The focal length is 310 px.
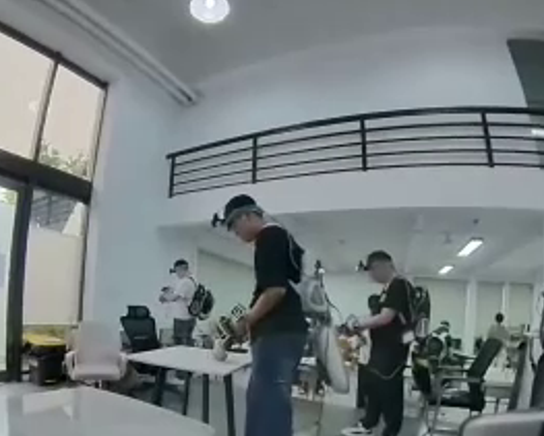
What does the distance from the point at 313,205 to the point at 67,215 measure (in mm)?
3241

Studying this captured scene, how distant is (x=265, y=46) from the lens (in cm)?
503.8

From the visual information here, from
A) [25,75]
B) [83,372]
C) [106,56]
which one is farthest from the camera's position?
[106,56]

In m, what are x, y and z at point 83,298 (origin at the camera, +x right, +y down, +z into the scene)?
(-2.531, 0.987, 3.624)

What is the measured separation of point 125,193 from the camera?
14.408 ft

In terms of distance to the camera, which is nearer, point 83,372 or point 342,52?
point 83,372

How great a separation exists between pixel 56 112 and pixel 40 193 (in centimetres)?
120.8

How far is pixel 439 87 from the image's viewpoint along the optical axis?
4.212 metres

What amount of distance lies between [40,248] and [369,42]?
5.464 meters

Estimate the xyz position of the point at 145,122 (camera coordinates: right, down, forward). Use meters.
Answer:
(-1.992, -1.649, 5.006)

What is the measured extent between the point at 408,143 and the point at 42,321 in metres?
5.144

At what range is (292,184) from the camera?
14.003ft

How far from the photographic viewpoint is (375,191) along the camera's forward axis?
3846 millimetres

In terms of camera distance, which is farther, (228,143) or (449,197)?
(228,143)

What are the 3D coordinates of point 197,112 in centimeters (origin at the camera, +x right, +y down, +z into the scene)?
(-124.3, -189.6, 554.3)

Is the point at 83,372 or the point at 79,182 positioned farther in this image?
the point at 79,182

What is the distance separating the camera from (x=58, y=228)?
11.662ft

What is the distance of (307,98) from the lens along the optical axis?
4.811 metres

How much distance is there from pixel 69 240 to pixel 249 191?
8.432ft

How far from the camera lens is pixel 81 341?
2569 mm

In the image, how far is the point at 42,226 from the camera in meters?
3.323

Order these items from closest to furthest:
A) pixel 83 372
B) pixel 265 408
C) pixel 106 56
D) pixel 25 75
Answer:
pixel 265 408, pixel 83 372, pixel 25 75, pixel 106 56

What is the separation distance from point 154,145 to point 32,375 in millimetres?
3988
